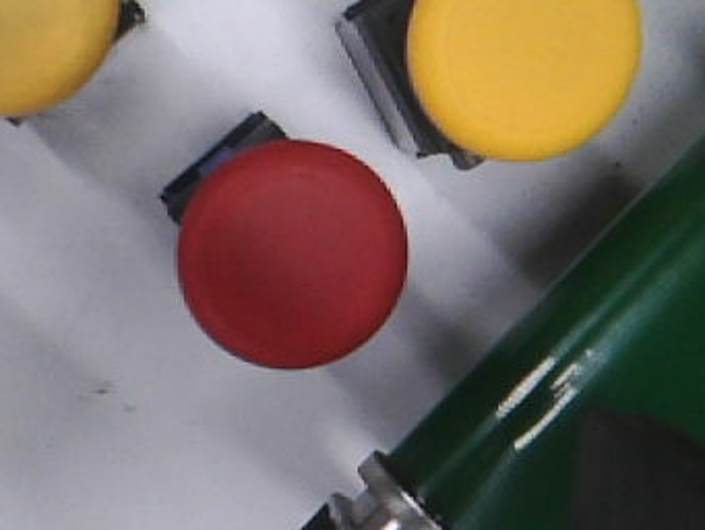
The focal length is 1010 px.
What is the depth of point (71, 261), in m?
0.236
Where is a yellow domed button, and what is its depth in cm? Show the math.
Location: (524, 34)
Edges: (408, 41), (639, 41)
Size in pixels = 639 - 408 = 231 px
Actual size: about 3.8 cm
Depth = focal length * actual size / size in pixels = 1010 * 3.8 / 231 = 16.6 cm
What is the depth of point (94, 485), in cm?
24.4
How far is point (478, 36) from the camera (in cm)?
16.3
